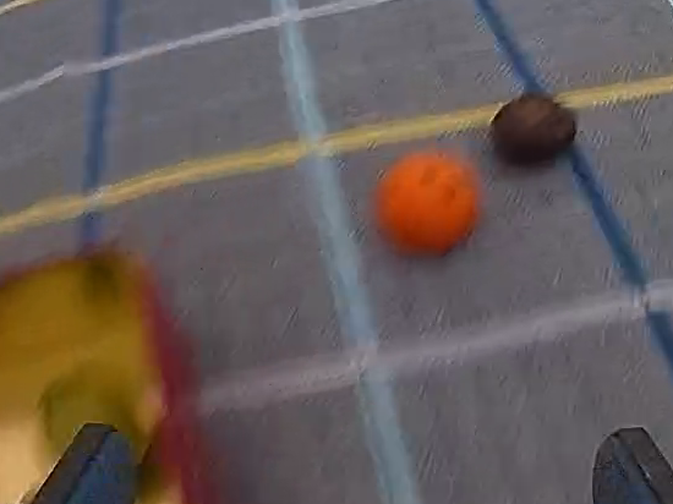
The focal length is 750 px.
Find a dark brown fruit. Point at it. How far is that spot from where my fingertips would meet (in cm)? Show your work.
Where the fingertips would meet: pixel (358, 430), depth ≈ 13.1 cm
Dark brown fruit: pixel (532, 130), depth ≈ 29.1 cm
Forward = object depth − fingertip depth = 29.1 − 13.1 = 16.0 cm
Right of the fingertips ≈ 6.9 cm
Down from the fingertips ≈ -7.6 cm
Distance = √(forward² + right² + down²) = √(16.0² + 6.9² + (-7.6)²) = 19.0 cm
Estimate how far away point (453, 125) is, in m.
0.33
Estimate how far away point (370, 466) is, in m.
0.23
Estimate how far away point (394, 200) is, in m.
0.27
